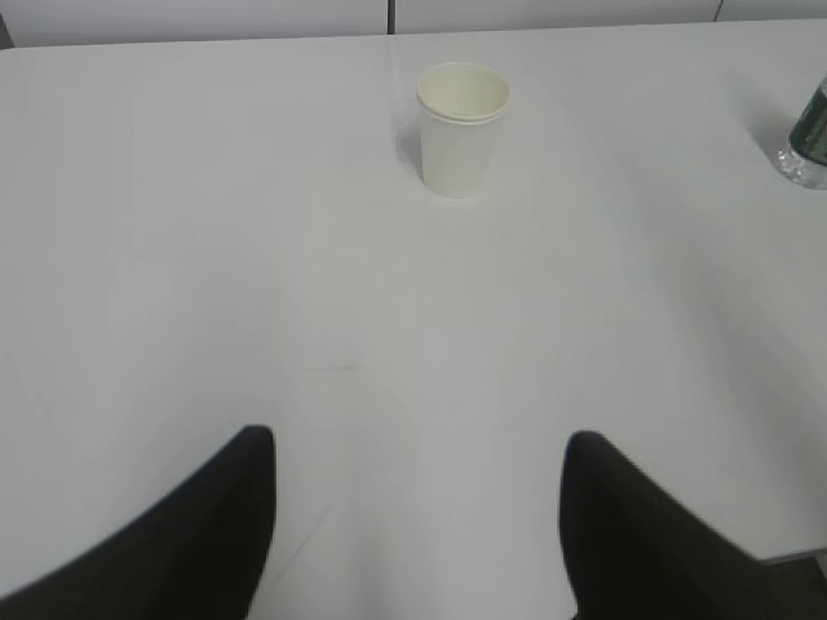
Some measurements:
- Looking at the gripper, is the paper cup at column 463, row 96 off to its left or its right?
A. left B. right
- B.
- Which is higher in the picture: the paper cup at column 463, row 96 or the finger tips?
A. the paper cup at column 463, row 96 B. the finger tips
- A.
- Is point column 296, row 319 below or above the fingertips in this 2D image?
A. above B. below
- A.
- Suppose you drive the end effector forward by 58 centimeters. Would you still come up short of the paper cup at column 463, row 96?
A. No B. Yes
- A.
